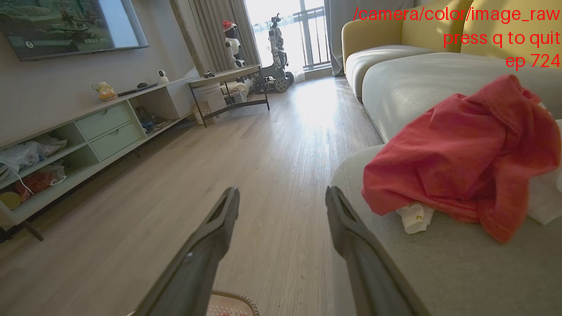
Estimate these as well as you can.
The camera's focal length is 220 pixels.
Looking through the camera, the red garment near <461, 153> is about 8.2 inches away.
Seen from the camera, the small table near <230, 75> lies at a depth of 78.7 inches.
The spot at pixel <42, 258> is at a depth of 37.3 inches.
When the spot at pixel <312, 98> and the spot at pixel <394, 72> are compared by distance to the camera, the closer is the spot at pixel <394, 72>.
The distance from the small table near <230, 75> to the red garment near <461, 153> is 80.5 inches.
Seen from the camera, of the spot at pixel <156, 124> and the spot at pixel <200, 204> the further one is the spot at pixel <156, 124>.
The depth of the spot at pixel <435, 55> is 45.7 inches.
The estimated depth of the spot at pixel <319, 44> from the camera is 138.9 inches.
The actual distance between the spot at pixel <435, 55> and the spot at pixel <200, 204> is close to 57.4 inches.
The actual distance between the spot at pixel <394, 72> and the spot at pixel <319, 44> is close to 112.5 inches.
